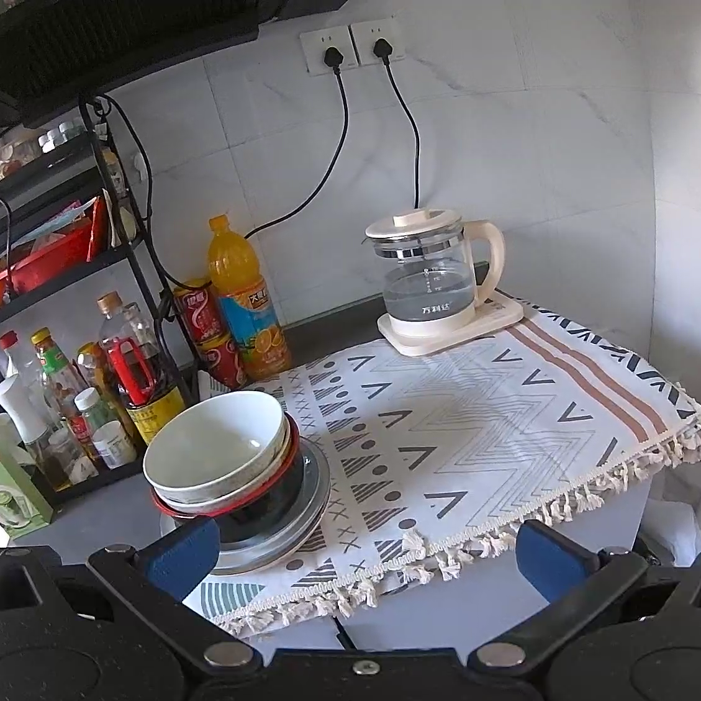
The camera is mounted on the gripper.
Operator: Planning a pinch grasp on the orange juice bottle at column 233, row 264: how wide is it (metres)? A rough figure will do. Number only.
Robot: 0.08
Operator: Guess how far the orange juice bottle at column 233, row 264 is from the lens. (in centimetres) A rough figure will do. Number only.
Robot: 68
